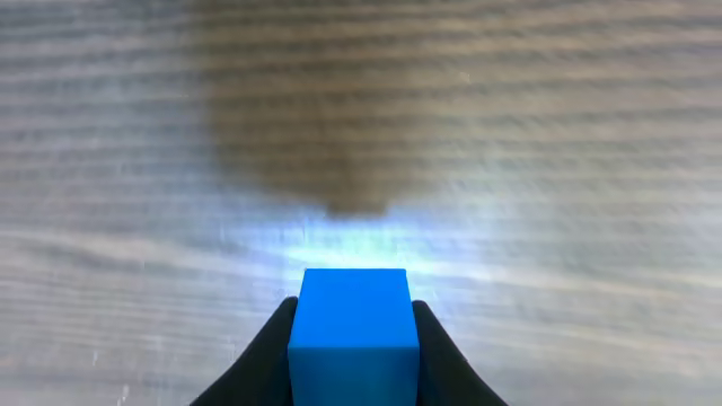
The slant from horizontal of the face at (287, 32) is 0°.
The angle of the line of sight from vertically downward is 20°.
